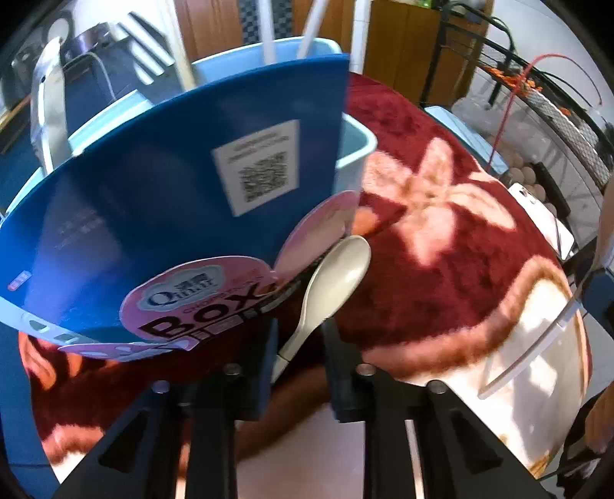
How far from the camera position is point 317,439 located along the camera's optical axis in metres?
0.10

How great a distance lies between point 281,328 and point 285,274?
3.8 centimetres

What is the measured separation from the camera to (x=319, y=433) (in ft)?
0.32

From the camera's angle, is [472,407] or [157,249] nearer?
[157,249]

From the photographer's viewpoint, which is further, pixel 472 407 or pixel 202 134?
pixel 472 407

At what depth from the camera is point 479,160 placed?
0.29 m

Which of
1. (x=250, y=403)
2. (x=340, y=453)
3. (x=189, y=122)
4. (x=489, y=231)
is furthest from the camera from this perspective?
(x=489, y=231)

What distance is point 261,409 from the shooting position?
0.217ft

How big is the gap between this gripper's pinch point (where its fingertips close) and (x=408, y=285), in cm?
6.8

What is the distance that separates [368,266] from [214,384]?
0.11 meters

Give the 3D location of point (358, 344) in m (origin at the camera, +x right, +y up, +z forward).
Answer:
(0.031, -0.044, 0.120)

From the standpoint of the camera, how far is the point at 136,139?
0.03 metres

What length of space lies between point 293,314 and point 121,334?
0.09 m

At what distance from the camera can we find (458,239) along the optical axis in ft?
0.49

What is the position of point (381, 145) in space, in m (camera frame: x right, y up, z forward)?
(0.074, 0.109, 0.193)

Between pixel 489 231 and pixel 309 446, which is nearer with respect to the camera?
pixel 309 446

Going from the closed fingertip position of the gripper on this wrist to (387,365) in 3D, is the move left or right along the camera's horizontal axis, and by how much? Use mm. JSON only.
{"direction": "right", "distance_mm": 46}

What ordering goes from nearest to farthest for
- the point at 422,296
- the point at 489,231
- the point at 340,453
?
1. the point at 340,453
2. the point at 422,296
3. the point at 489,231

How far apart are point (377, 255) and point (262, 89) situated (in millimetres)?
124

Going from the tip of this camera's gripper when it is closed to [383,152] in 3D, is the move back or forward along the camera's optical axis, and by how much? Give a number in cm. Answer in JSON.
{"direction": "forward", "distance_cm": 5.8}

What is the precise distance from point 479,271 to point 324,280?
11.8cm

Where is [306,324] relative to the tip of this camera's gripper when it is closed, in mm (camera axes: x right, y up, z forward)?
(2, 4, -14)

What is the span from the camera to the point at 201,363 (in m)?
0.12

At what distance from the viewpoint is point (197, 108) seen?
0.03 metres

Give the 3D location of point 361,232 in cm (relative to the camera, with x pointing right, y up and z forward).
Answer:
(4.4, 2.2, 16.9)

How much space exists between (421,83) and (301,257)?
88.7cm

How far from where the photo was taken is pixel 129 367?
0.11 m
